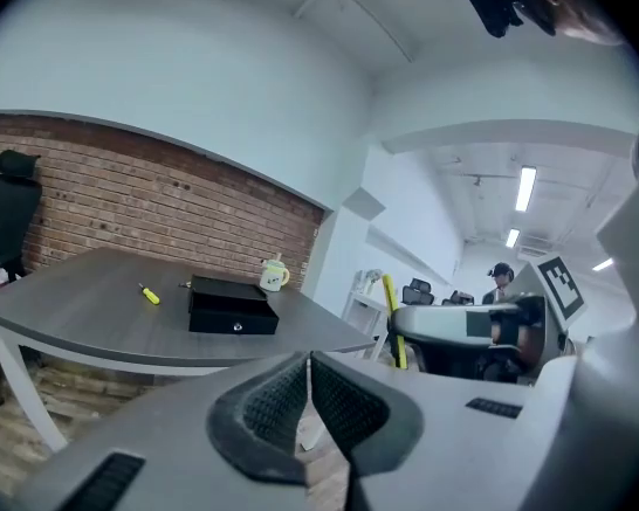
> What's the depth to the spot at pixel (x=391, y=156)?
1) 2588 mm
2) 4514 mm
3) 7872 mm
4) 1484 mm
4
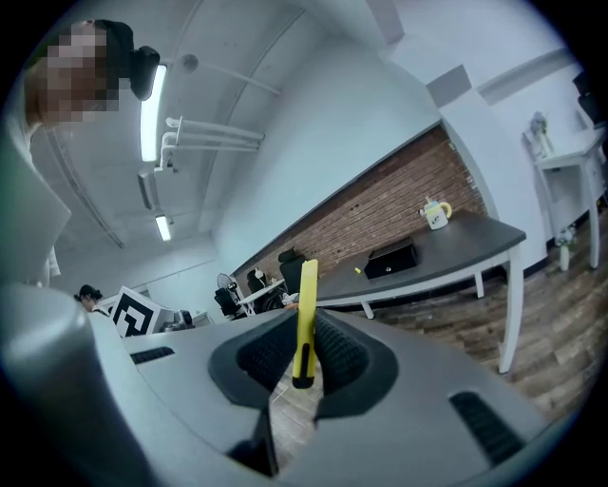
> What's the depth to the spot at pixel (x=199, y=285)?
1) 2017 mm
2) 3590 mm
2
